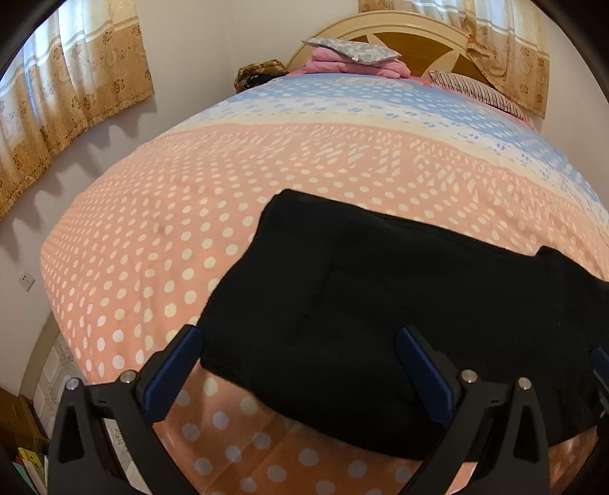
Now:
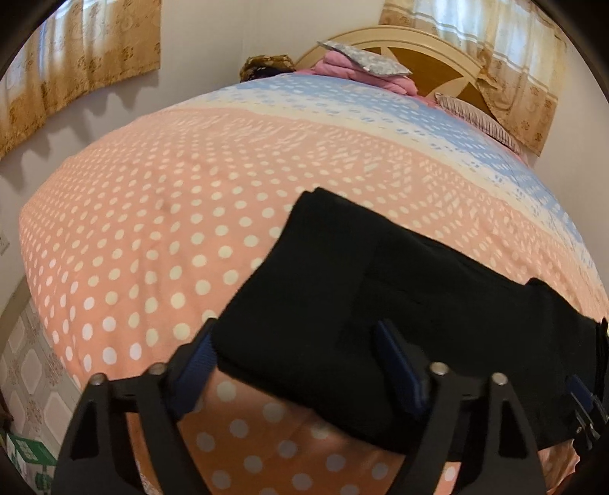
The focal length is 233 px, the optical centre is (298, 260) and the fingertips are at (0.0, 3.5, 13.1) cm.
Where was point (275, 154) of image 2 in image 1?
[259, 162]
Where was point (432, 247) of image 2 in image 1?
[410, 229]
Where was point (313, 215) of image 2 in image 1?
[278, 217]
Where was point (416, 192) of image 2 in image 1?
[405, 175]
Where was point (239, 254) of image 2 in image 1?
[221, 263]
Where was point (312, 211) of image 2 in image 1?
[278, 213]
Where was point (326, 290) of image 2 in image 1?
[290, 289]
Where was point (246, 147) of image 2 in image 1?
[233, 160]
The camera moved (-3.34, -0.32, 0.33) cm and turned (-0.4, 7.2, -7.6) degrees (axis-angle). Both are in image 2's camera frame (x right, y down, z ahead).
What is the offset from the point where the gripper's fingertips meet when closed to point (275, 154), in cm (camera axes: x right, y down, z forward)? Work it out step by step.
Match in image 1: (259, 162)
Lens distortion: small
With the camera's turn undone = (259, 162) rotated by (0.4, -7.2, 7.6) degrees = (242, 151)
Parallax in x = 242 - 275 = -33 px
Pixels from centre = 242 - 298 = -56 px
Depth = (focal length * move right - pixels from centre * move ahead) / parallax = (233 * (-3.34) - (-56) * 0.33) / (-33) = (-778.22 - (-18.48)) / (-33) = -759.74 / (-33) = 23.0 cm
Right of the camera: about -2.5 cm
Down from the camera: about -11.3 cm
Offset = (right, down, depth) - fingertips = (-2.5, -11.3, 23.0) - (0.0, 3.5, 13.1) = (-2.5, -14.8, 9.9) cm
Is that point where the fingertips would close? no
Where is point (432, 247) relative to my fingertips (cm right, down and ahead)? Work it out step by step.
Match in image 1: (410, 229)
Lens distortion: too large to triangulate
Estimated depth: about 14.2 cm
Right of the camera: about 9.3 cm
Down from the camera: about -0.9 cm
Offset = (right, down, depth) - fingertips = (9.3, -0.9, 14.2) - (0.0, 3.5, 13.1) = (9.3, -4.4, 1.1) cm
Is that point where the fingertips would close? no
